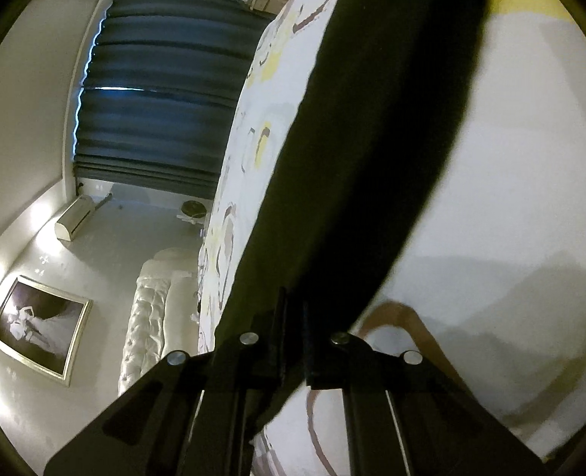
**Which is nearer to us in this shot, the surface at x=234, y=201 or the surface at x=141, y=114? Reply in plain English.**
Pretty sure it's the surface at x=234, y=201.

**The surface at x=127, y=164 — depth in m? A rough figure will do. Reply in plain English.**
That's 2.5 metres.

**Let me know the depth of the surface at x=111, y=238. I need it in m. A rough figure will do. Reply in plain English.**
The camera is 2.2 metres from the surface at x=111, y=238.

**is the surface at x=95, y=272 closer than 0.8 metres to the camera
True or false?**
false

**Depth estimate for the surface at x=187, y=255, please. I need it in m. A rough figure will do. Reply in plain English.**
Its depth is about 2.0 metres.

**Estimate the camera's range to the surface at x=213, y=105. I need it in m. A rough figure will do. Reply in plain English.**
Roughly 2.5 metres from the viewpoint.

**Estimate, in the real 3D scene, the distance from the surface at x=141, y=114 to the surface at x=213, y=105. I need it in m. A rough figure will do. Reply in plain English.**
Approximately 1.0 metres.

